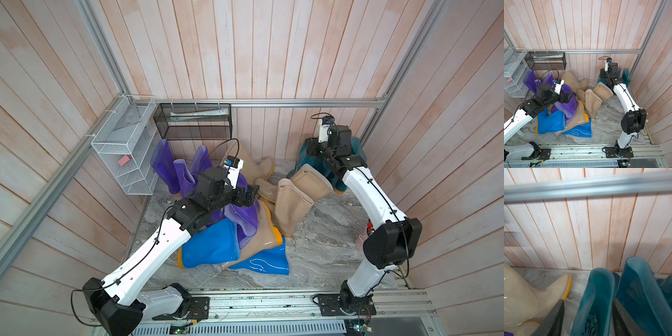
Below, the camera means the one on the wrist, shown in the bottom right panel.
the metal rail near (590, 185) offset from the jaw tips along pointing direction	0.225 m
